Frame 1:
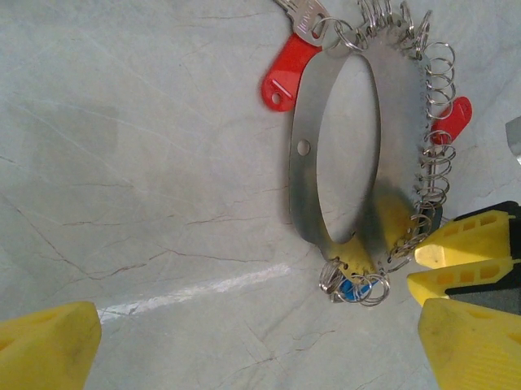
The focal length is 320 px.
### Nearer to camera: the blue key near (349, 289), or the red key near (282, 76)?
the red key

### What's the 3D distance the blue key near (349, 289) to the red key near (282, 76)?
14.5 centimetres

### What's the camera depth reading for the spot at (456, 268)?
18.9 centimetres

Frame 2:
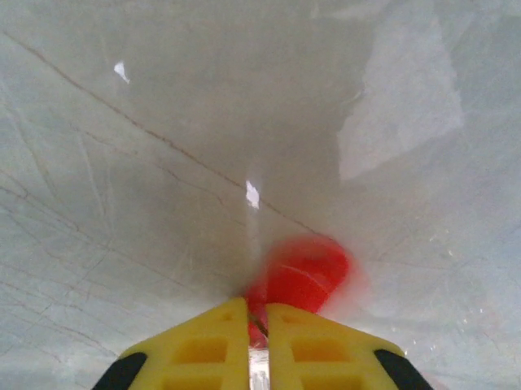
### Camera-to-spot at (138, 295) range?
9.4 centimetres

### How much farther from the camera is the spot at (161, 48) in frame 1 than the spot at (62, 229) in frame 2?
6.6 centimetres

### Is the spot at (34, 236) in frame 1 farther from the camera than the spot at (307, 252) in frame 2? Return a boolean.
true

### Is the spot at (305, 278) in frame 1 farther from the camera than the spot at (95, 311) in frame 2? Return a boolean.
true

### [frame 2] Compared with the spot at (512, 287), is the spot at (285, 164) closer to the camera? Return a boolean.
true

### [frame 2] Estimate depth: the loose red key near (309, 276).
9.0 centimetres

